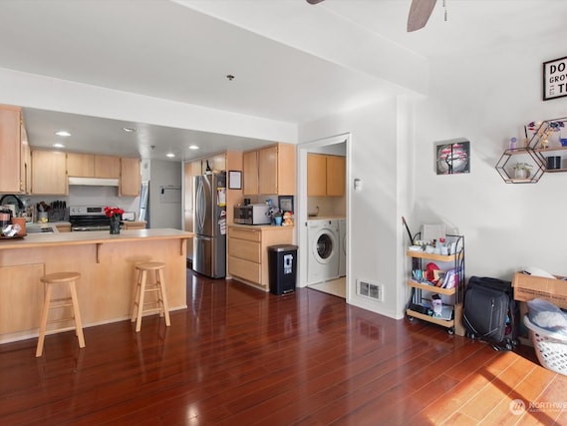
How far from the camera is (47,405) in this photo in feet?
6.11

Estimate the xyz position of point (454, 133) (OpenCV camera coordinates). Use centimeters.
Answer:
(171, -80, 328)

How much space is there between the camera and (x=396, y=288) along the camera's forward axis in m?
3.45

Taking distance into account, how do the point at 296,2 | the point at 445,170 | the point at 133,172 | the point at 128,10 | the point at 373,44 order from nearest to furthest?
1. the point at 128,10
2. the point at 296,2
3. the point at 373,44
4. the point at 445,170
5. the point at 133,172

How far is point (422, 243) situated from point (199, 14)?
2.85 m

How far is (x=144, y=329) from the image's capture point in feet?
10.00

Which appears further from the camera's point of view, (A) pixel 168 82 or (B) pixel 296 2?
(A) pixel 168 82

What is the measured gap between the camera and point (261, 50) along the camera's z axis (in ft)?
7.67

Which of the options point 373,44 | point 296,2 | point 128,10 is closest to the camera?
point 128,10

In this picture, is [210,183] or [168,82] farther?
[210,183]

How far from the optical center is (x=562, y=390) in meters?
2.19

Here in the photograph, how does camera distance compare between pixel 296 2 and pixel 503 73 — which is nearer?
pixel 296 2

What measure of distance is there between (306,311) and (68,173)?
4.54 metres

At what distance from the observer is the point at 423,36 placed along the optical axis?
113 inches

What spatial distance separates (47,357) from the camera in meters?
2.44

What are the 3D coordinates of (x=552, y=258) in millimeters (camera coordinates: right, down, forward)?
(2219, 379, 2744)

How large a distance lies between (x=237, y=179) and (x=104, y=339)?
3.10 metres

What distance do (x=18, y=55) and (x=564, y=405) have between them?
449 cm

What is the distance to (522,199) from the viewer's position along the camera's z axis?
9.46ft

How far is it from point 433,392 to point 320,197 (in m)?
3.64

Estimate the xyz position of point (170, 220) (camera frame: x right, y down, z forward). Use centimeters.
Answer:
(-244, 17, 677)

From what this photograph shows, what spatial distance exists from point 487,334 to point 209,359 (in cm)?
232

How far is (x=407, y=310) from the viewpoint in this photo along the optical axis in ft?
11.2
